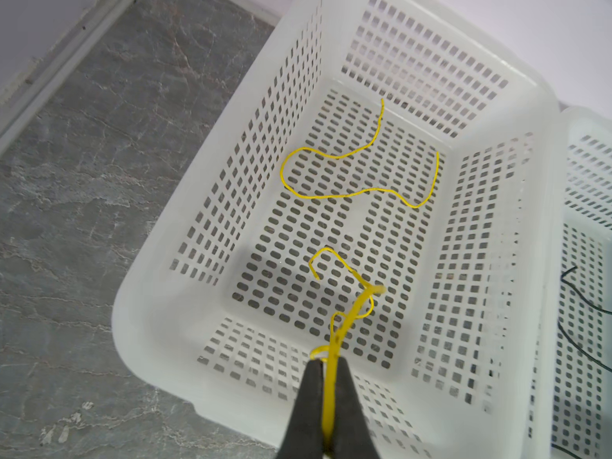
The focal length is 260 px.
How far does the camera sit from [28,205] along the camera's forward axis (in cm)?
24.3

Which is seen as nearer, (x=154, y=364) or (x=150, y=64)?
(x=154, y=364)

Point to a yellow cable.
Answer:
[331, 385]

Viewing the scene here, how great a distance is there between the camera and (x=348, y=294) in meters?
0.268

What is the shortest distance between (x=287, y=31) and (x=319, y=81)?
0.354 ft

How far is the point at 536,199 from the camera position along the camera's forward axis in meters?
0.218

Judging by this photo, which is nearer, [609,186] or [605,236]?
[609,186]

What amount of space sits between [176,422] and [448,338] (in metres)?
0.243

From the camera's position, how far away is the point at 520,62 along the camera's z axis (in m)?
0.250

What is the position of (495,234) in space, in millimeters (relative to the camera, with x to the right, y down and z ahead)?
(178, 4, 237)

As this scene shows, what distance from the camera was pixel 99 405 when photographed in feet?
0.730

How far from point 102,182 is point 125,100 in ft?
0.275

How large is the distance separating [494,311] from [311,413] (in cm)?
20.8

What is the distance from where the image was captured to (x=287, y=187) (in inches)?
10.85

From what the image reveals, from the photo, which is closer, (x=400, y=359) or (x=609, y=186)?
(x=400, y=359)

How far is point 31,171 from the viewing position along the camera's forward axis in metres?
0.249

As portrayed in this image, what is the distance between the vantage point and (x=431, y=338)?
0.814 feet

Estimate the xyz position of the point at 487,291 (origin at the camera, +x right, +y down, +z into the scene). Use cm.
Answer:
(15.9, 5.0, 22.2)
